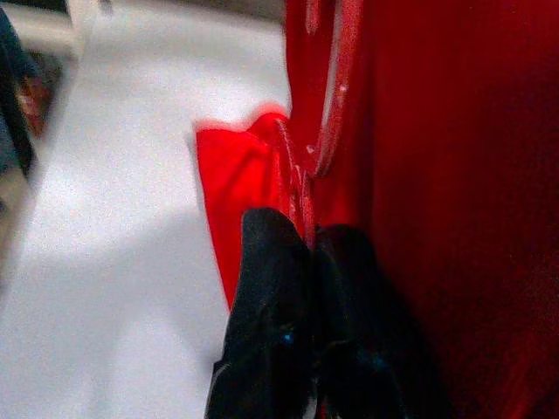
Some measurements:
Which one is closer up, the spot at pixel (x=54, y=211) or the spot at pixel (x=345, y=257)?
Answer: the spot at pixel (x=345, y=257)
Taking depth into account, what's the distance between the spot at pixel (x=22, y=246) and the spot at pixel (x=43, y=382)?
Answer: about 7.6cm
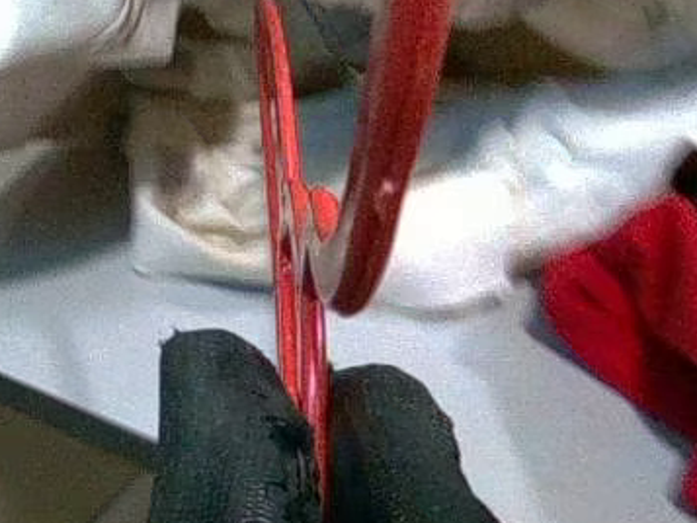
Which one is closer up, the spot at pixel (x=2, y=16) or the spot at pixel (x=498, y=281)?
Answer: the spot at pixel (x=2, y=16)
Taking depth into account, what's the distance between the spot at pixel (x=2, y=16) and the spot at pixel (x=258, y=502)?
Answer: about 20.2cm
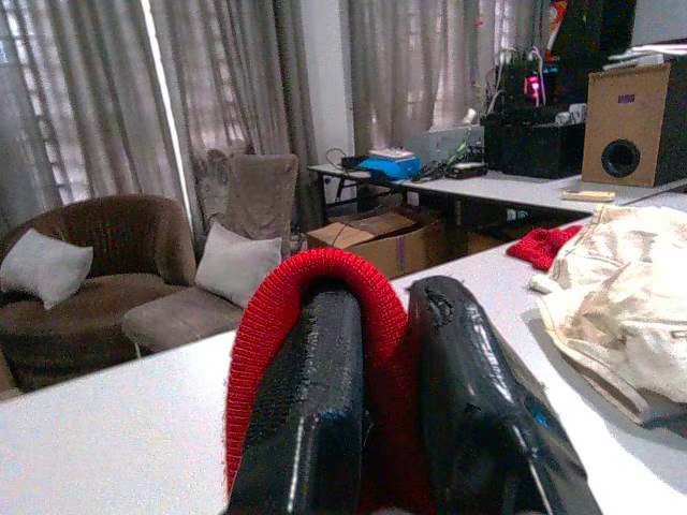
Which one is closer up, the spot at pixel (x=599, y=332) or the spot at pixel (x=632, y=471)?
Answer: the spot at pixel (x=632, y=471)
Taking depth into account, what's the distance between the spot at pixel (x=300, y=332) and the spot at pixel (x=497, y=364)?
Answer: about 3.3cm
